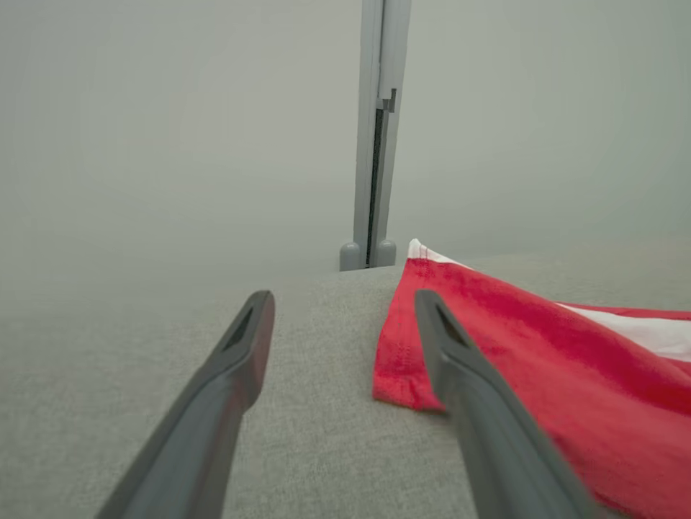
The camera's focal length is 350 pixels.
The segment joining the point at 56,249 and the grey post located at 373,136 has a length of 546 mm.
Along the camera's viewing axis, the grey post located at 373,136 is 610 mm out.
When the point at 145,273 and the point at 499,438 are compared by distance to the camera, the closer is the point at 499,438.
